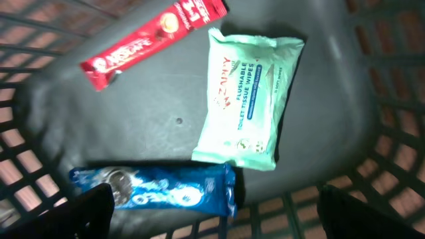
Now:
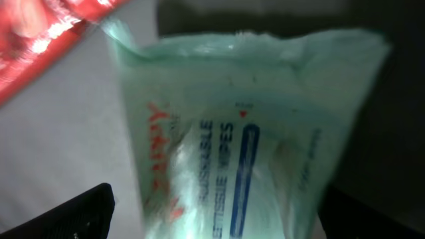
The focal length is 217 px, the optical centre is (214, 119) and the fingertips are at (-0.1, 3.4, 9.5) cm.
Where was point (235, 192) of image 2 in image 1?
[251, 94]
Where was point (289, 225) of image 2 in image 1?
[271, 108]
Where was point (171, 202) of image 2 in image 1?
[225, 98]
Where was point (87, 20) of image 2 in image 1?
[194, 28]
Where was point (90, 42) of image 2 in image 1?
[192, 36]
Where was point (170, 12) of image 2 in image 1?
[226, 27]
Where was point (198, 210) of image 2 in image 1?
[236, 103]
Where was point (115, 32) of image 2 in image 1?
[212, 32]
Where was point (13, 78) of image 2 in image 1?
[153, 49]
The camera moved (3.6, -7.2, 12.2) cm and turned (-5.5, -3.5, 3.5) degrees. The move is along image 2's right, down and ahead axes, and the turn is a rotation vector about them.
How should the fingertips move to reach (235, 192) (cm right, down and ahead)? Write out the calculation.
Same point in image 1: (251, 94)
Lens distortion: small
Corrected for the turn = (251, 94) rotated by (5.5, 3.5, -3.5) degrees = (263, 69)
Parallax in y = 69 − 192 = -123 px
Pixels from centre = 69 − 119 = -50 px
Depth = (focal length × move down − pixels from centre × move ahead) ÷ parallax = (217 × (-7.2) − (-50) × 12.2) ÷ (-123) = (-1562.4 − (-610)) ÷ (-123) = -952.4 ÷ (-123) = 7.7 cm
Right of the camera = (x − centre x) × depth ÷ focal length = (235 − 214) × 7.7 ÷ 217 = 0.7 cm
Down from the camera = (y − centre y) × depth ÷ focal length = (192 − 119) × 7.7 ÷ 217 = 2.6 cm
Offset = (right, down, depth) − fingertips = (0.7, 2.6, 7.7) − (-0.1, 3.4, 9.5) = (0.8, -0.8, -1.8) cm
Between the fingers? maybe
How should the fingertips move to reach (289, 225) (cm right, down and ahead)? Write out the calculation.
Same point in image 1: (271, 108)
Lens distortion: small
Corrected for the turn = (271, 108) rotated by (5.5, 3.5, -3.5) degrees = (285, 83)
Parallax in y = 83 − 225 = -142 px
Pixels from centre = 83 − 119 = -36 px
Depth = (focal length × move down − pixels from centre × move ahead) ÷ parallax = (217 × (-7.2) − (-36) × 12.2) ÷ (-142) = (-1562.4 − (-439.2)) ÷ (-142) = -1123.2 ÷ (-142) = 7.9 cm
Right of the camera = (x − centre x) × depth ÷ focal length = (289 − 214) × 7.9 ÷ 217 = 2.7 cm
Down from the camera = (y − centre y) × depth ÷ focal length = (225 − 119) × 7.9 ÷ 217 = 3.9 cm
Offset = (right, down, depth) − fingertips = (2.7, 3.9, 7.9) − (-0.1, 3.4, 9.5) = (2.8, 0.5, -1.6) cm
Between the fingers? maybe
